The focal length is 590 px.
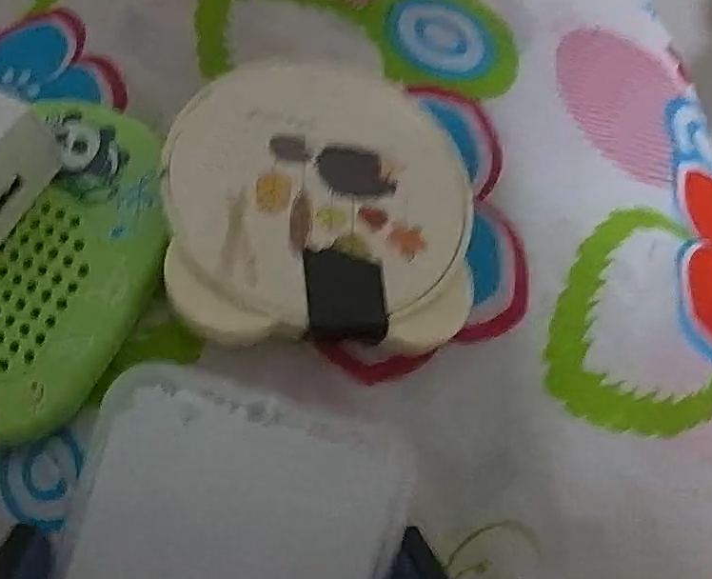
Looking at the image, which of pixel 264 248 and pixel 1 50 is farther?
pixel 1 50

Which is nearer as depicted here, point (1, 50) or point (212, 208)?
point (212, 208)

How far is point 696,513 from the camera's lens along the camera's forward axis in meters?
0.134

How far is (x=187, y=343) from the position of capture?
130 millimetres

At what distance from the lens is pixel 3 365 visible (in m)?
0.116

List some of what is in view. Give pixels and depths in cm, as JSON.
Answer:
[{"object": "cream round case", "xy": [315, 209], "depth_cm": 13.1}, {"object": "flowered tablecloth", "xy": [601, 343], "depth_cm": 14.5}]

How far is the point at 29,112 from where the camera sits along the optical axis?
112mm

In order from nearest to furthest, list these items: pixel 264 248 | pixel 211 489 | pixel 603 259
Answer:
pixel 211 489, pixel 264 248, pixel 603 259

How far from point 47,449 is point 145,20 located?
0.132 m

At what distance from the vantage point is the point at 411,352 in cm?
13.2

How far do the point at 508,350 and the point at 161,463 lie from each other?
0.086 metres

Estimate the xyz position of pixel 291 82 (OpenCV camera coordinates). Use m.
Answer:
(-0.014, -0.053, 0.143)

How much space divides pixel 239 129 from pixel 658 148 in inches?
5.27

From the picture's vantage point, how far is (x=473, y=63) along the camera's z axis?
17.1cm

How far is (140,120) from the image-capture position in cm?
15.0

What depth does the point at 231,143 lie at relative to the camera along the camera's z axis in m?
0.132

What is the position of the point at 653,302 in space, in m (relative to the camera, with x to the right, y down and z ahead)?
(0.085, 0.000, 0.152)

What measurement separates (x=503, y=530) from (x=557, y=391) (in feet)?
0.118
